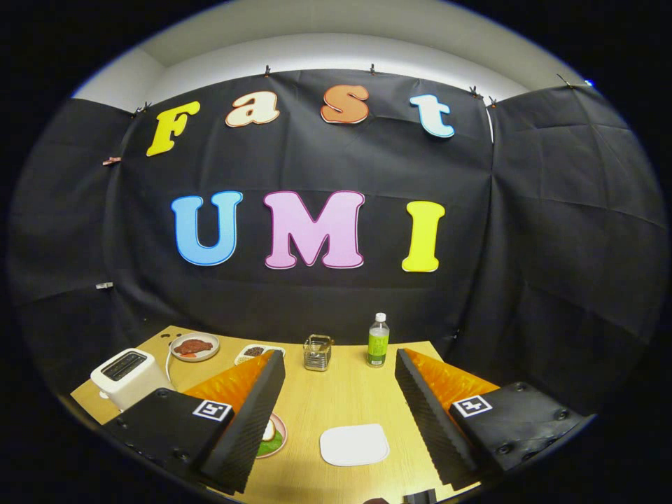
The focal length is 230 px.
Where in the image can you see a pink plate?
(276, 435)

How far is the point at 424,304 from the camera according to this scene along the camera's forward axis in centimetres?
88.0

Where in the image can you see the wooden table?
(335,399)

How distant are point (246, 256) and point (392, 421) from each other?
793 millimetres

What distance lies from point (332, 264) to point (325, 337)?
0.986 feet

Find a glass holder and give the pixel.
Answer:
(318, 352)

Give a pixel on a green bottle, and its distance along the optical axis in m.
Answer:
(378, 341), 0.623 m

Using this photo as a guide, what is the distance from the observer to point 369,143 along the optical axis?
2.620 ft

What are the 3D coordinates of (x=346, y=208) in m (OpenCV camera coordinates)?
(0.036, -0.180, 0.821)

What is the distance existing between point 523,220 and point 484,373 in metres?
0.767

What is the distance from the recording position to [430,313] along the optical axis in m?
0.887

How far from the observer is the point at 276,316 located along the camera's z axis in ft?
2.853

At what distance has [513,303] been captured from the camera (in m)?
0.695

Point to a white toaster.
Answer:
(125, 376)

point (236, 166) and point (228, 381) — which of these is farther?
point (236, 166)

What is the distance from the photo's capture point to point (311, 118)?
78.0 centimetres

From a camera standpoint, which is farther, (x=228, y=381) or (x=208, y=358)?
(x=208, y=358)

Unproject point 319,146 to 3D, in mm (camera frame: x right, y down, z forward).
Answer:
(-65, -464, 794)

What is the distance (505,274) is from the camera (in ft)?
2.484

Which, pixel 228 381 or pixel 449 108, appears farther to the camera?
pixel 449 108

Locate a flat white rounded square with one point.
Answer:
(354, 444)

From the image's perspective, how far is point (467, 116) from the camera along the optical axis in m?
0.782

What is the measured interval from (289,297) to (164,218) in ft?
2.323
